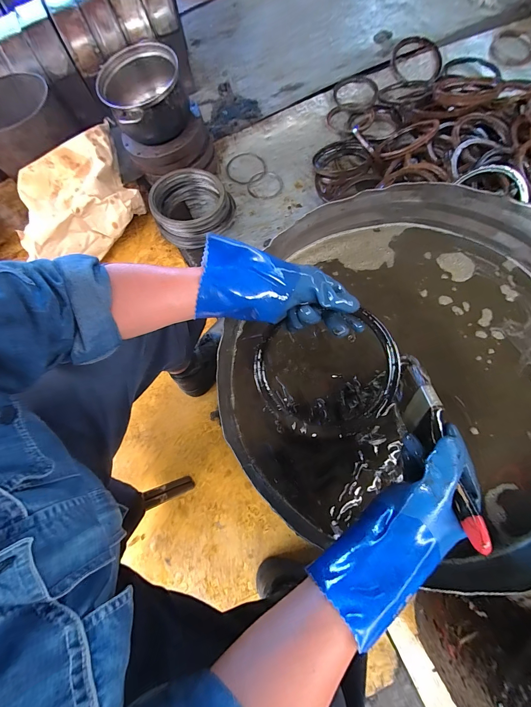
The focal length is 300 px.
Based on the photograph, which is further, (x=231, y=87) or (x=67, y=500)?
(x=231, y=87)

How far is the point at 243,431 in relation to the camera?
1.745ft

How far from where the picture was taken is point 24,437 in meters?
0.256

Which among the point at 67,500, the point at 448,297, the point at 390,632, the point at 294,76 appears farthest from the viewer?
the point at 294,76

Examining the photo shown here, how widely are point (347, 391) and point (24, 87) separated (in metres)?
1.237

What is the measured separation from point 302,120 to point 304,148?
11.3 centimetres

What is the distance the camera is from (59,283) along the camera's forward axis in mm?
283

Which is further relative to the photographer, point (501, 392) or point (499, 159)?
point (499, 159)

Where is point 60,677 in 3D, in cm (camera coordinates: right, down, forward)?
(-11.3, 17.8, 16.3)

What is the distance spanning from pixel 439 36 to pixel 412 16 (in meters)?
0.173

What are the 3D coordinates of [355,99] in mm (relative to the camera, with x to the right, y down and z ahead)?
(313, -884, 1034)

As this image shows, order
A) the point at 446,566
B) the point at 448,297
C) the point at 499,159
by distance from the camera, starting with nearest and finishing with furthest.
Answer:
the point at 446,566 → the point at 448,297 → the point at 499,159

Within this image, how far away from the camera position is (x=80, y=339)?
307mm

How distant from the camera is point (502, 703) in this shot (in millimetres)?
358

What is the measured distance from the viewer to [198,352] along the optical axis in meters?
0.707

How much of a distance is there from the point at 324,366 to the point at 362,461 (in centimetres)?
15.5

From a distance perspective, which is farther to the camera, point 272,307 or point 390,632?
point 390,632

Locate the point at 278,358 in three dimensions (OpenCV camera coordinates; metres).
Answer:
(0.022, 0.008, 0.498)

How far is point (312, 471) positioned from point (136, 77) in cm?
110.9

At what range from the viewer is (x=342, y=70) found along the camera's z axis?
3.688ft

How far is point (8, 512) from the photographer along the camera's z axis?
19.4cm

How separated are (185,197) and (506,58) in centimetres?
131.0

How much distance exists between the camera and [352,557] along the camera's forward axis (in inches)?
11.18
